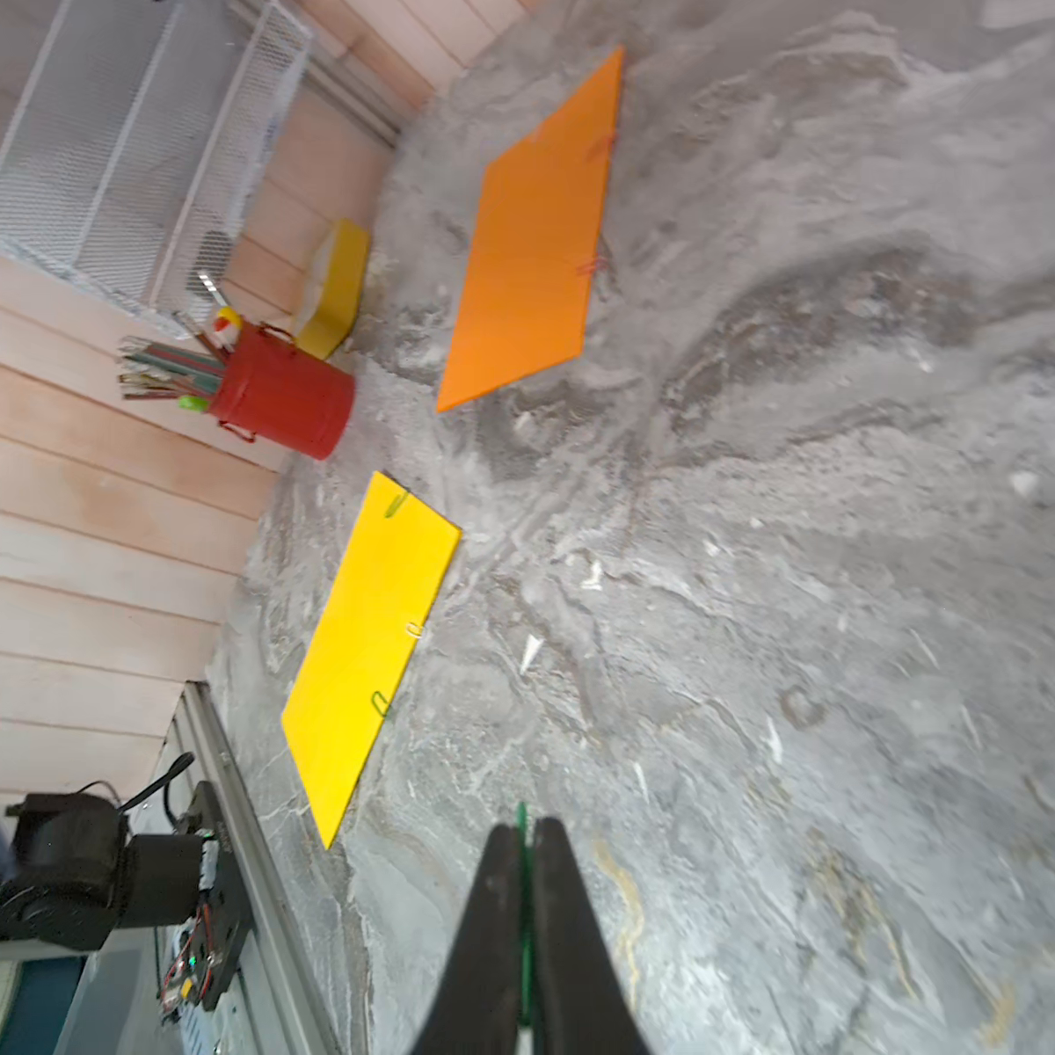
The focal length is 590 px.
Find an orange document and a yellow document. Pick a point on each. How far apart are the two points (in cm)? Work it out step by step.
Orange document: at (520, 323), depth ≈ 39.3 cm
Yellow document: at (403, 543), depth ≈ 42.7 cm
Difference in the image plane ≈ 16.2 cm
Depth difference = 42.7 - 39.3 = 3.4 cm
Total distance = sqrt(difference in the image plane^2 + depth difference^2) = sqrt(16.2^2 + 3.4^2) = 16.6 cm
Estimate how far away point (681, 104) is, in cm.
33.0
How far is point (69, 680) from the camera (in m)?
0.696
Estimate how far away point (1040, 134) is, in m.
0.185
